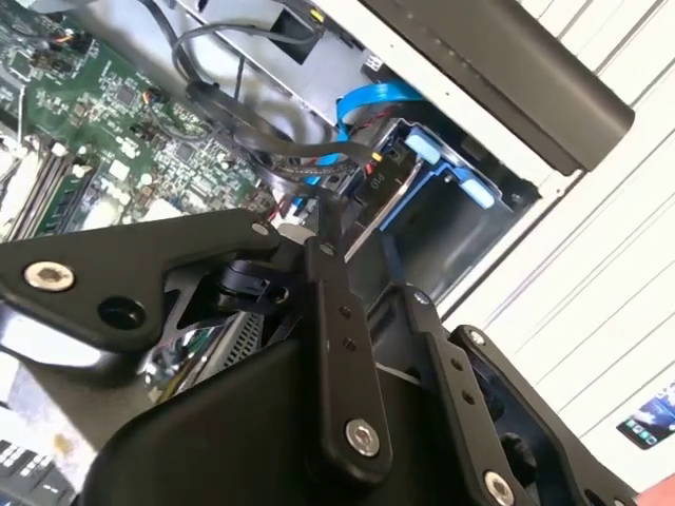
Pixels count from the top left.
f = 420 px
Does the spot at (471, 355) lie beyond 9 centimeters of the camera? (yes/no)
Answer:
Yes.
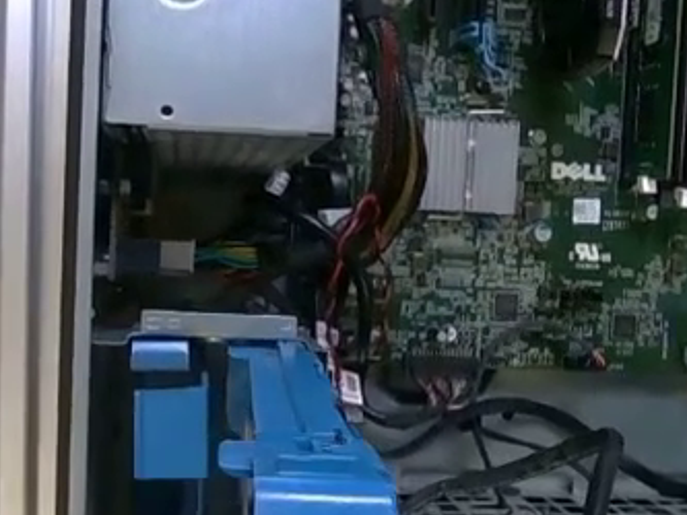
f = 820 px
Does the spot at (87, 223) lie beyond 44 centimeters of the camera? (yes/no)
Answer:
No.
